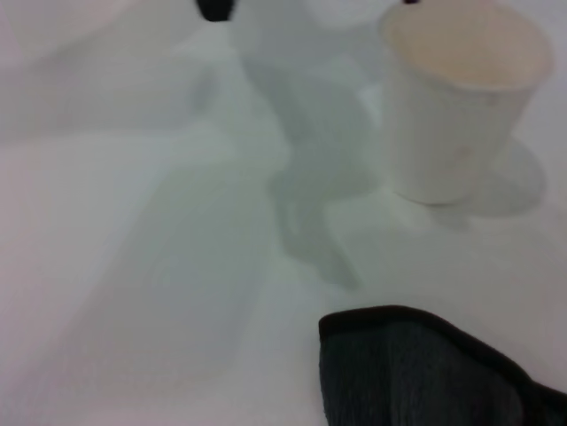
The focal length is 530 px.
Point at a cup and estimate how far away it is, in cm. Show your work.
Position in the image: (461, 106)
Edges: (383, 103), (529, 99)
Span in pixels = sqrt((529 - 383)**2 + (103 - 99)**2) = 146 px
Actual span ~ 6.3 cm
Depth = focal length * actual span / span in pixels = 530 * 6.3 / 146 = 22.9 cm
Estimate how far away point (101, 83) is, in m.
0.35
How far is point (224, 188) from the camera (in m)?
0.29
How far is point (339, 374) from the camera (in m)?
0.22
